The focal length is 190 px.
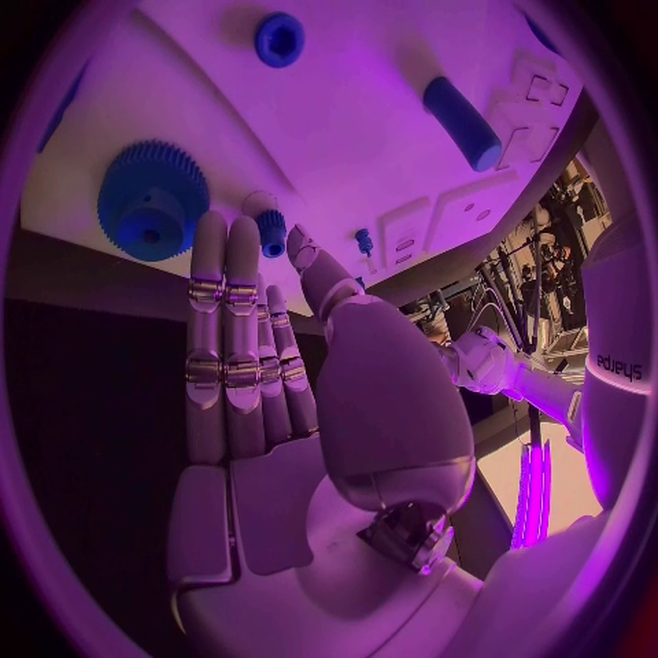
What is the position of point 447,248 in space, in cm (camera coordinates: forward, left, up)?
(25.5, -20.6, 10.6)

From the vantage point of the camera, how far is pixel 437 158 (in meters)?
0.099

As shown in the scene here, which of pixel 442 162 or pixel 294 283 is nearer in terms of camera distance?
pixel 442 162

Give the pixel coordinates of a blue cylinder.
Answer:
(464, 125)

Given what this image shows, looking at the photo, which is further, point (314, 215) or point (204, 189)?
point (314, 215)

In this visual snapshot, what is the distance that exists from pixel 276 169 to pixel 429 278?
44.3cm

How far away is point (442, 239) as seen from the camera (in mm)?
209

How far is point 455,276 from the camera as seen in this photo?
1.578 feet

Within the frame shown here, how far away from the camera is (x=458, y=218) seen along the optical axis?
0.552 ft

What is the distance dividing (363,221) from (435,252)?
0.580 feet

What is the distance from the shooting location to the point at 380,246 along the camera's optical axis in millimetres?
199

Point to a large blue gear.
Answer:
(151,200)

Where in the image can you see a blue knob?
[280,39]

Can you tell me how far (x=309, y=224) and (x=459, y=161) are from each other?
0.134 meters

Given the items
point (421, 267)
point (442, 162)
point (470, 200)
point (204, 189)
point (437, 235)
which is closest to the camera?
point (204, 189)

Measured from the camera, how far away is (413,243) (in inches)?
7.83

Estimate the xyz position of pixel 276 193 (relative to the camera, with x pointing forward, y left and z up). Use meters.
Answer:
(0.101, 0.029, 0.067)

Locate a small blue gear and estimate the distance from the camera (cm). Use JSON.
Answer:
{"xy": [270, 230], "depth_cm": 10.4}

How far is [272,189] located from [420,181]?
0.379 feet

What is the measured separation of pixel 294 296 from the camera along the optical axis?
0.251 metres

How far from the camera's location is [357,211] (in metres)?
0.139
